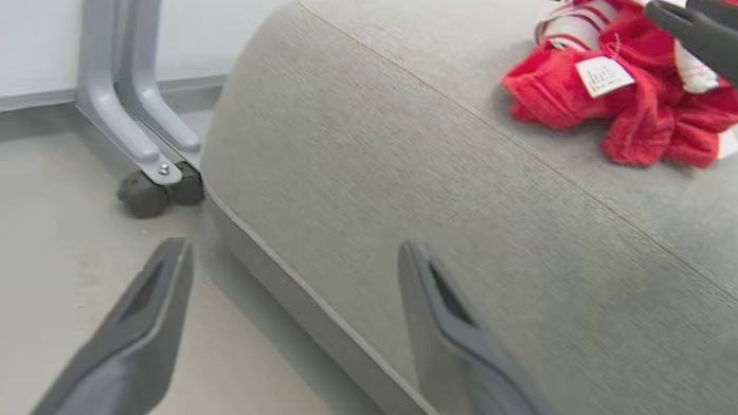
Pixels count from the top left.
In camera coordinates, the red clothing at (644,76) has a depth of 15 inches.
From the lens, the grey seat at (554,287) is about 14 inches away.
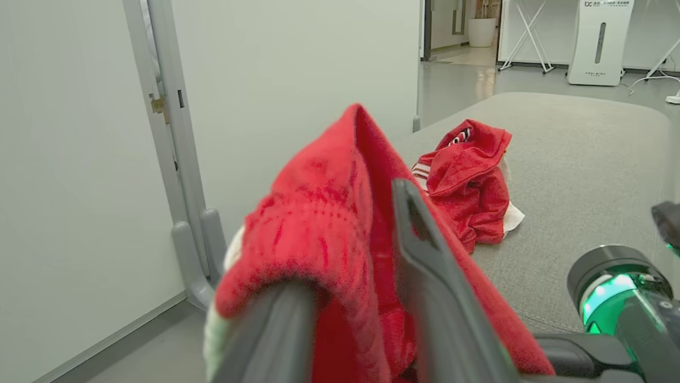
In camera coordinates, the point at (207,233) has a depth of 34 inches.
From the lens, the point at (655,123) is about 36 inches away.
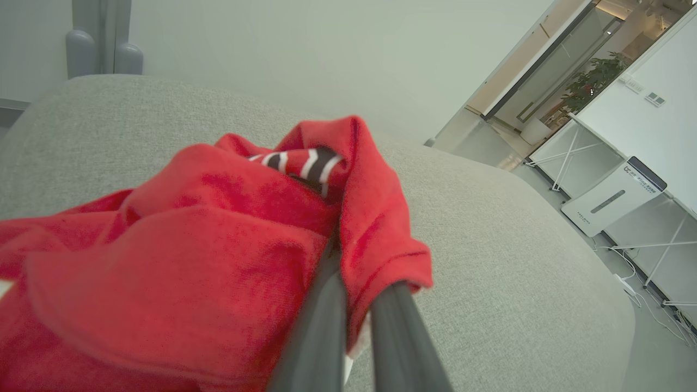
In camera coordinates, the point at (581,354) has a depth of 12 inches.
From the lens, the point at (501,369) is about 8 inches away.
